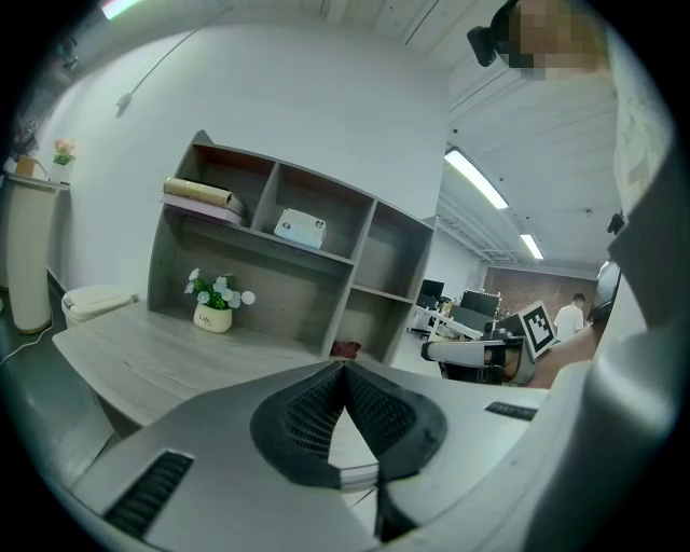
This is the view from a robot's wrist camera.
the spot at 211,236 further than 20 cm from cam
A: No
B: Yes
B
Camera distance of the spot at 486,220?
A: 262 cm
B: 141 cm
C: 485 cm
A
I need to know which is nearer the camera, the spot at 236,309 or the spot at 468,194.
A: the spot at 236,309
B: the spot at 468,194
A
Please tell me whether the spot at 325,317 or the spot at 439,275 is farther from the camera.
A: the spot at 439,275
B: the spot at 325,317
A
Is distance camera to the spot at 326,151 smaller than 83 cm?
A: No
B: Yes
B
